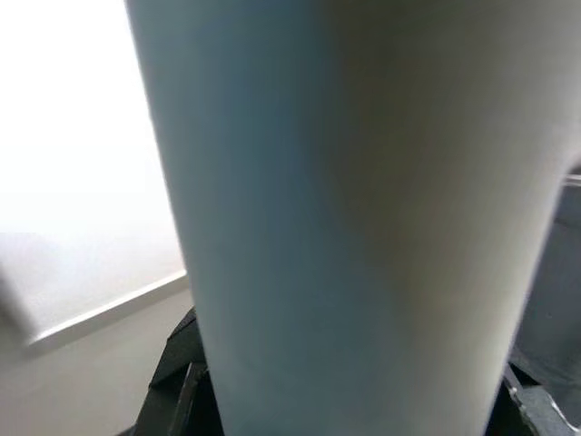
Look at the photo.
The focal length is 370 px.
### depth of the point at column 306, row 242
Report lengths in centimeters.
Somewhere near 5.1 cm.

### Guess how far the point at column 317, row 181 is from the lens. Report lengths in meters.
Its depth is about 0.048 m.

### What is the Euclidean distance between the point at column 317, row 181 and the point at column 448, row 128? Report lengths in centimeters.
My estimate is 1.8 cm.

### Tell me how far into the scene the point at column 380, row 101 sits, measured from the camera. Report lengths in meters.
Depth: 0.046 m.

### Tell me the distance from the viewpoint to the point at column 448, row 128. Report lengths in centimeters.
Estimated at 4.7 cm.

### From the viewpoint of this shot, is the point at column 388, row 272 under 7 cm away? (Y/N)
Y

